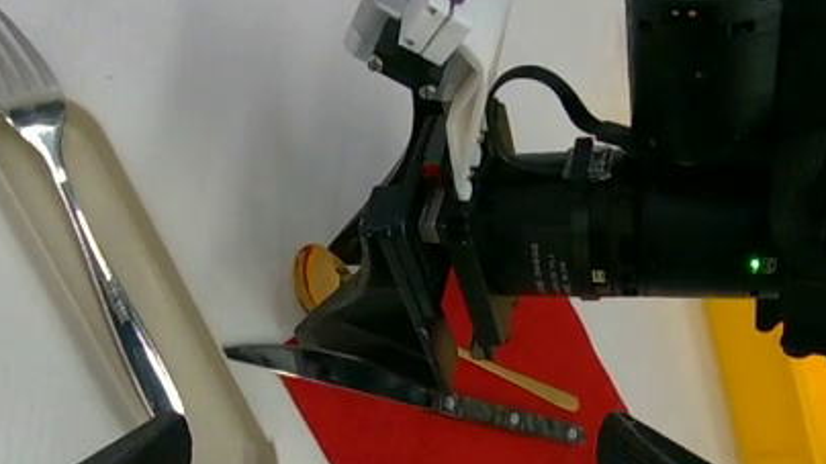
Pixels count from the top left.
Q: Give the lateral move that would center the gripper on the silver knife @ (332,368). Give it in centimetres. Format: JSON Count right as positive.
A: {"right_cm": -3.2}
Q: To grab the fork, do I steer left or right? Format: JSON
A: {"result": "left"}
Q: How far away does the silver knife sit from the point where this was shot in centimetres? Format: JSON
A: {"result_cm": 38.4}
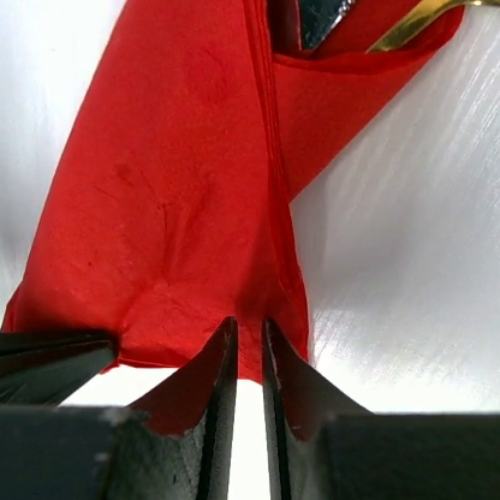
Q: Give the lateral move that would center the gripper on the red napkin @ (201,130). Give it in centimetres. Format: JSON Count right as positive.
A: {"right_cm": -1.1}
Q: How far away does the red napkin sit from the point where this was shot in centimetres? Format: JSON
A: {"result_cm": 11.6}
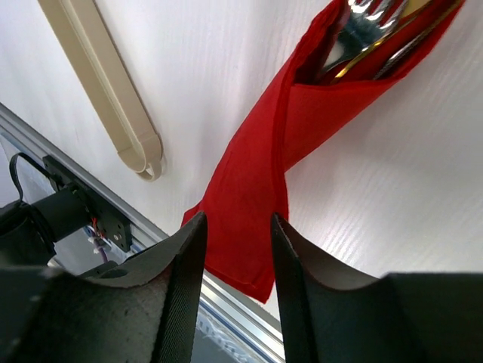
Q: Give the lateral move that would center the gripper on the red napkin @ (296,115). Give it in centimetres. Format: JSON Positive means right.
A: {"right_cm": 2.6}
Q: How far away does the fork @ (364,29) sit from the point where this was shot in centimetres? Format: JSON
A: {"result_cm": 12.5}
